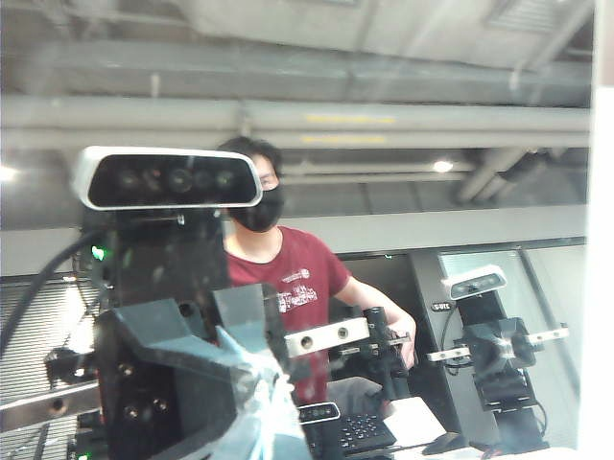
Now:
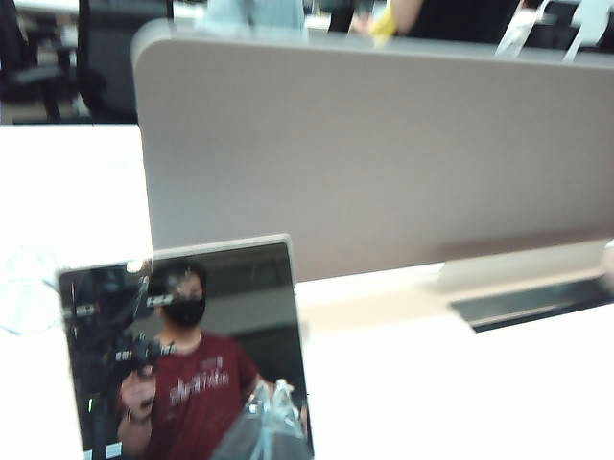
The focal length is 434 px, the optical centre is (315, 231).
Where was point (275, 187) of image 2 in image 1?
out of view
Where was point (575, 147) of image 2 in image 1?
out of view
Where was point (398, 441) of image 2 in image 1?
out of view
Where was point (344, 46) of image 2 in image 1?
out of view
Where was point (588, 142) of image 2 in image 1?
out of view
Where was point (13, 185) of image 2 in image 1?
out of view
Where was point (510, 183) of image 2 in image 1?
out of view
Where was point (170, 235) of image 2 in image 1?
out of view
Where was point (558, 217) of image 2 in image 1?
out of view
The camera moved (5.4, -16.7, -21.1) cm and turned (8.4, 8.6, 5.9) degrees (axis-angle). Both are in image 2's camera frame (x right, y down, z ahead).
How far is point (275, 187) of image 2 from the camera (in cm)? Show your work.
Match in image 1: out of view, so can't triangulate
Depth by eye ≈ 54.2 cm
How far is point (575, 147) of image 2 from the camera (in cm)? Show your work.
Match in image 1: out of view, so can't triangulate
Depth by eye ≈ 68.5 cm
